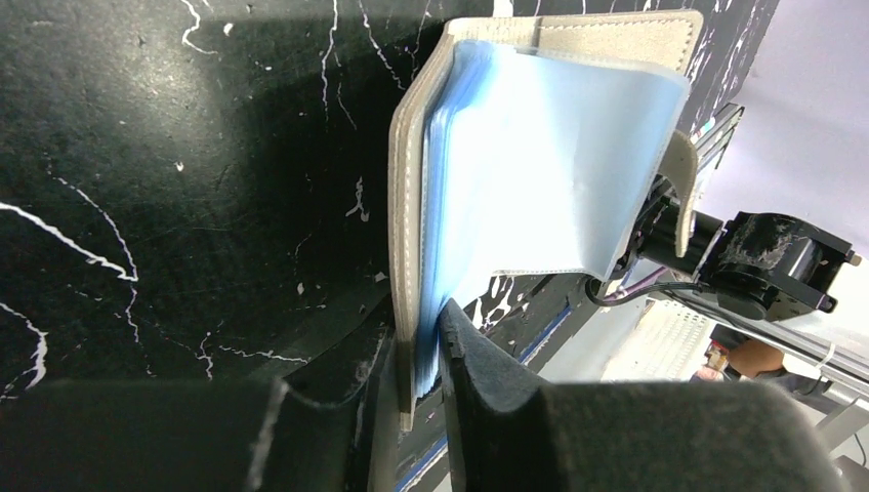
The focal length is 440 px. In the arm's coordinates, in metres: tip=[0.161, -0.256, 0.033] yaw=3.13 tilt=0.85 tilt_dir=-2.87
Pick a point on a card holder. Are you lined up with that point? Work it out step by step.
Card holder: pixel (650, 36)
Spot straight below the gripper: (378, 275)
Gap right in the image ≈ 0.084 m
Gap up in the image ≈ 0.074 m
Image right, in the arm's axes = (cos(yaw), sin(yaw)) = (cos(3.13), sin(3.13)) = (-1.000, 0.012)
Image up, in the arm's axes = (-sin(yaw), cos(yaw)) = (-0.012, -1.000)
Move = gap right · image right + gap up · image up = 0.084 · (-1.000, 0.012) + 0.074 · (-0.012, -1.000) = (-0.085, -0.073) m
New position = tip + move = (0.161, -0.256) + (-0.085, -0.073) = (0.076, -0.329) m
Length of the move = √((-0.085)² + (-0.073)²) = 0.112 m
Lined up (within 0.02 m)? 0.112 ≥ 0.02, so no
